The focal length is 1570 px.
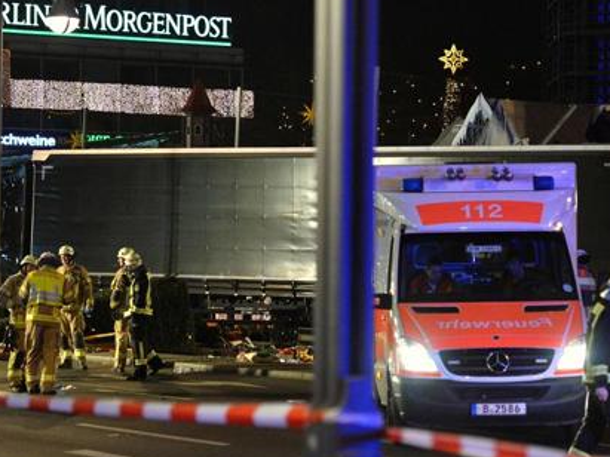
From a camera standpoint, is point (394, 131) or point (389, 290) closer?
point (389, 290)

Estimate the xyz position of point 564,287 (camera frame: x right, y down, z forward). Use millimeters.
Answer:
(2513, 568, 15178)

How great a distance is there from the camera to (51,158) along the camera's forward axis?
2991cm

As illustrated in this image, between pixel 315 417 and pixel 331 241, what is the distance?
2.07 ft

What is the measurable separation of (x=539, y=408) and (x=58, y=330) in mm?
6692

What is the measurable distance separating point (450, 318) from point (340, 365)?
9274mm

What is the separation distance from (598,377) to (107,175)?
723 inches

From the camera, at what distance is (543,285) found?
1520 cm

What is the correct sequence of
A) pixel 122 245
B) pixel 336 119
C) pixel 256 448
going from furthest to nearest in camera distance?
pixel 122 245 → pixel 256 448 → pixel 336 119

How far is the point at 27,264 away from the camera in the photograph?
809 inches

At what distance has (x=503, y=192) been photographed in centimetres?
1558

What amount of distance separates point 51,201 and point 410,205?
1547 centimetres

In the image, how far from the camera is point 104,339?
94.4 ft

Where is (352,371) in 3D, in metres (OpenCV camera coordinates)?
(0.17, 0.50, 5.50)

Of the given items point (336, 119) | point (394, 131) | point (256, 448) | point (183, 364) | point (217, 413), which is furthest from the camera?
point (394, 131)

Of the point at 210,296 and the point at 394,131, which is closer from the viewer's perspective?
the point at 210,296

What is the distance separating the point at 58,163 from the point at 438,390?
16.8m

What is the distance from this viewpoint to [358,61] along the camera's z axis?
5512 mm

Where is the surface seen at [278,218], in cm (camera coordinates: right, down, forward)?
(-47, -17, 2772)

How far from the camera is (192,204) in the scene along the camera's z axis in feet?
93.6

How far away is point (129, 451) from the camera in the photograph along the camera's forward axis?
13.8m

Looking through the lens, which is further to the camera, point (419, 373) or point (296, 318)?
point (296, 318)

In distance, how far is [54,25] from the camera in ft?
89.3
